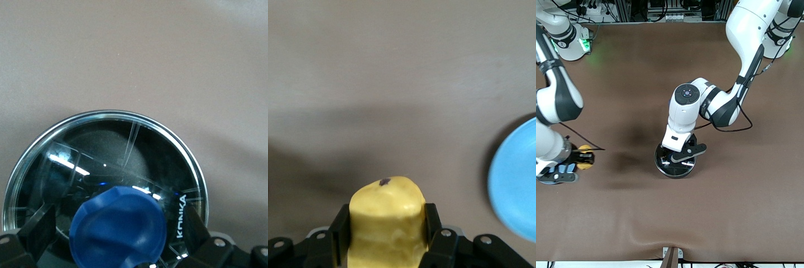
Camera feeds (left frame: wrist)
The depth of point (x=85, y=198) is 22.3 cm.
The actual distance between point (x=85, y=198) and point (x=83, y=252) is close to 9.4 cm.
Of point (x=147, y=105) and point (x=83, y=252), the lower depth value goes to point (x=83, y=252).
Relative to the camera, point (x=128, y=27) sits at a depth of 27.8 cm.
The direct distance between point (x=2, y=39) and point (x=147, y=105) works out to 18.8 cm.
